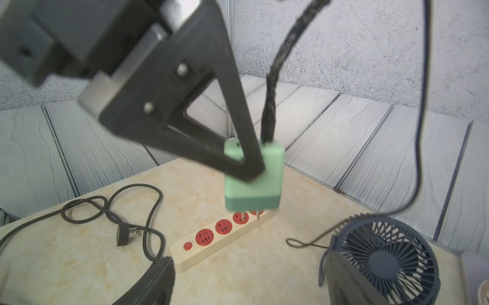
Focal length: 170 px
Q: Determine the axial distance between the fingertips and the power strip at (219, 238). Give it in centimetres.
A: 18.7 centimetres from the fingertips.
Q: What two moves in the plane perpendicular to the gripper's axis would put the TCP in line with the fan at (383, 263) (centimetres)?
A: It's 20.7 centimetres right and 14.7 centimetres down in the gripper's frame.
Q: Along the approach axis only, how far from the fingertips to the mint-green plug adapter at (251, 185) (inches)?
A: Something like 1.2 inches.
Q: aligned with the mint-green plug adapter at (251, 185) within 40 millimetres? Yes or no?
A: Yes
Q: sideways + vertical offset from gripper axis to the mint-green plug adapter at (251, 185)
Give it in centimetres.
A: Move 0.5 centimetres right and 2.5 centimetres up.
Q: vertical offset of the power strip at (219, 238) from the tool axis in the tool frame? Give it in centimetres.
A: It's 19.8 centimetres down in the gripper's frame.
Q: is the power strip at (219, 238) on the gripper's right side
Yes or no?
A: No
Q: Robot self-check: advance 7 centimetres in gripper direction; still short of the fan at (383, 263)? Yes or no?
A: Yes
